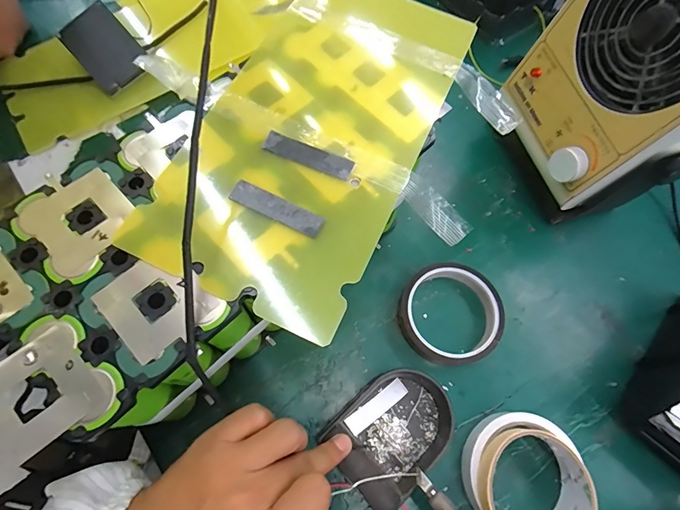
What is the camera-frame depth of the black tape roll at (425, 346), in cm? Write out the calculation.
Edges: (396, 315), (505, 315)
Real size parallel to the image plane ≈ 10.0 cm
Size in the image = 505 − 396 = 109 px
Focal length ≈ 380 px
Depth = focal length × real size ÷ size in the image = 380 × 10.0 ÷ 109 = 34.9 cm
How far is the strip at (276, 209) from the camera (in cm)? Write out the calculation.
Edges: (233, 188), (320, 230)
Real size parallel to the image plane ≈ 5.9 cm
Size in the image = √((320 − 233)² + (230 − 188)²) = 97 px
Depth = focal length × real size ÷ size in the image = 380 × 5.9 ÷ 97 = 23.1 cm
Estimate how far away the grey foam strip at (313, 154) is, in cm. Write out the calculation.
Edges: (265, 139), (351, 171)
Real size parallel to the image plane ≈ 6.0 cm
Size in the image = √((351 − 265)² + (171 − 139)²) = 92 px
Depth = focal length × real size ÷ size in the image = 380 × 6.0 ÷ 92 = 24.8 cm
